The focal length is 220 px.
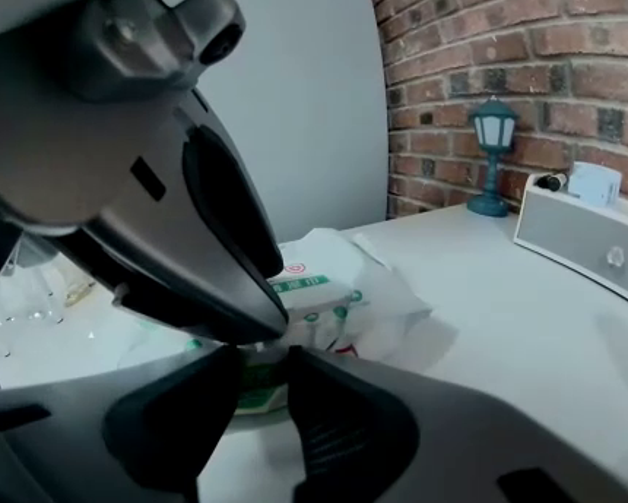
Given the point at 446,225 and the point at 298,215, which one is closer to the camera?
the point at 446,225

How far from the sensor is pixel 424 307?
0.428ft

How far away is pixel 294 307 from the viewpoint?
0.118 meters

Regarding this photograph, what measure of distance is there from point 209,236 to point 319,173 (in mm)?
419

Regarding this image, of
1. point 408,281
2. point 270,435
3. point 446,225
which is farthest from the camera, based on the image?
point 446,225

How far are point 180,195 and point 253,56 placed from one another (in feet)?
1.368

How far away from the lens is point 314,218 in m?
0.492

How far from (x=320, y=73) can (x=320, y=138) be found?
131mm

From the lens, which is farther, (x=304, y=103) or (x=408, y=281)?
(x=304, y=103)

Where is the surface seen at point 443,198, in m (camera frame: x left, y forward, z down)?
(-0.302, 0.492, -0.118)

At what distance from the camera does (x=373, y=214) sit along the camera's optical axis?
0.563m

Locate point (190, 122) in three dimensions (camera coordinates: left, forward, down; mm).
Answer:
(52, 77, -57)

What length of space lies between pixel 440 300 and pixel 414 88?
51.8 centimetres

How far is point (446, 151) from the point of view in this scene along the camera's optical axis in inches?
17.50

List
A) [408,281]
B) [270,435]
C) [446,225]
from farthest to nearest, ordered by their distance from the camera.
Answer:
1. [446,225]
2. [408,281]
3. [270,435]

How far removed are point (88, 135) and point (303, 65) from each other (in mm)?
463

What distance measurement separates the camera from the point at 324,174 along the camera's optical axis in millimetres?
461

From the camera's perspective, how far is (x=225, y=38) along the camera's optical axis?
2.33 inches

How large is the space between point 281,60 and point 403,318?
0.450m

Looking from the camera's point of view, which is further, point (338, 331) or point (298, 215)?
point (298, 215)

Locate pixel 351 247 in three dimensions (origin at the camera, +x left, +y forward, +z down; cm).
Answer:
(-2.8, 16.7, -0.3)

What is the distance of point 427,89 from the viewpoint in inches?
16.56

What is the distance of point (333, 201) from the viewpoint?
19.52 inches
